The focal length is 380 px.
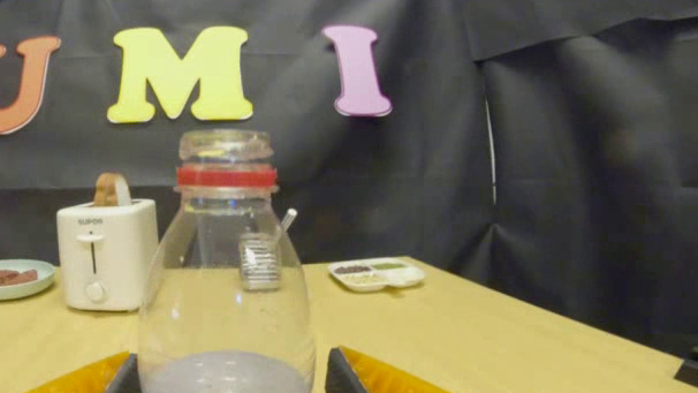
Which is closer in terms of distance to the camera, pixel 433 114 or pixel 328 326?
pixel 328 326

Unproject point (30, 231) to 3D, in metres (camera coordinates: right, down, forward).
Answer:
(-0.690, 0.085, 0.611)

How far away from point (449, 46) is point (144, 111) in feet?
2.96

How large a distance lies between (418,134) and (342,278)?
564mm

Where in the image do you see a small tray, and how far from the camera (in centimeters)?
(377, 274), 63.0 centimeters

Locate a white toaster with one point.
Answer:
(106, 254)

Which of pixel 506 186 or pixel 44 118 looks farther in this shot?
pixel 506 186

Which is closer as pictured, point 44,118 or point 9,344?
point 9,344

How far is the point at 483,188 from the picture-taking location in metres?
1.07

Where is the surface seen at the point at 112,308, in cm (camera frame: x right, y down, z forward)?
(-28.7, 16.4, 38.4)

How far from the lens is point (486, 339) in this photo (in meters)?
0.38

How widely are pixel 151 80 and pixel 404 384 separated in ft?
2.90

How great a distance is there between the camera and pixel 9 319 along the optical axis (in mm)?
283

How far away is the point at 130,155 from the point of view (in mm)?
721

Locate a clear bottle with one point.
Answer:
[227,334]

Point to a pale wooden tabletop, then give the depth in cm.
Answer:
[521,357], 32.9 cm

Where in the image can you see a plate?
(2, 279)

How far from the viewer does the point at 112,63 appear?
2.353ft

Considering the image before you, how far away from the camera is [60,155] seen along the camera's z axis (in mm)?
654

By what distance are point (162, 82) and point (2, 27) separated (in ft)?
1.79

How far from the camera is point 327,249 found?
89.0cm

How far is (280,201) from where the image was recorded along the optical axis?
852 millimetres
